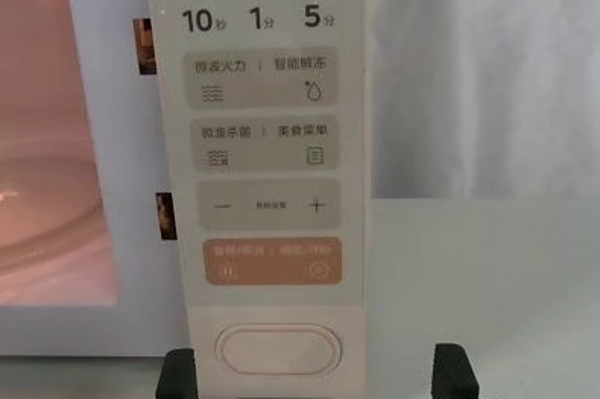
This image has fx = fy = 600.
(1) How long is the plain cream button in reality?
A: 263 millimeters
B: 122 millimeters
C: 56 millimeters
Solution: C
